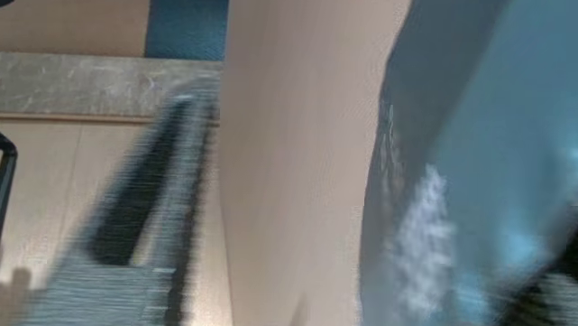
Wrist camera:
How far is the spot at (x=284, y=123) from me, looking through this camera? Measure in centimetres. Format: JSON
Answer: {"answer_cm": 60}
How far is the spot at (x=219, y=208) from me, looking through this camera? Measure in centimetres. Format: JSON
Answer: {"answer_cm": 124}
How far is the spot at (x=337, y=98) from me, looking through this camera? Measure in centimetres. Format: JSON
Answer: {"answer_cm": 41}
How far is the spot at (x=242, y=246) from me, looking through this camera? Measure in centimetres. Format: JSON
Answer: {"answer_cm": 94}
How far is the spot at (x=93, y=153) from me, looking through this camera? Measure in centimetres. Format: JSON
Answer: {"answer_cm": 129}
